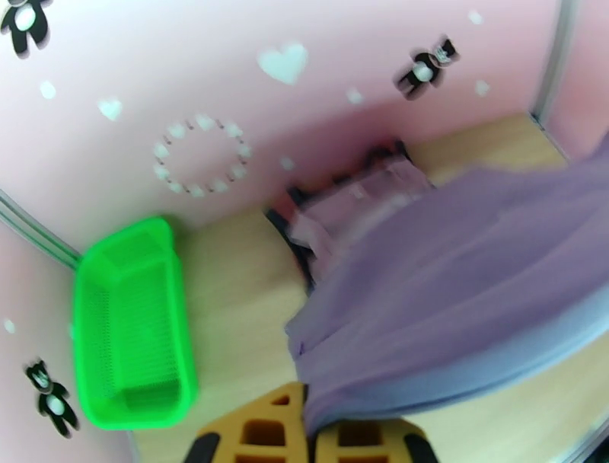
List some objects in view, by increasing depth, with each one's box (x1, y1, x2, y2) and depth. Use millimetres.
1. green plastic basket: [74, 218, 198, 429]; 505 mm
2. pink folded cloth: [289, 159, 432, 283]; 529 mm

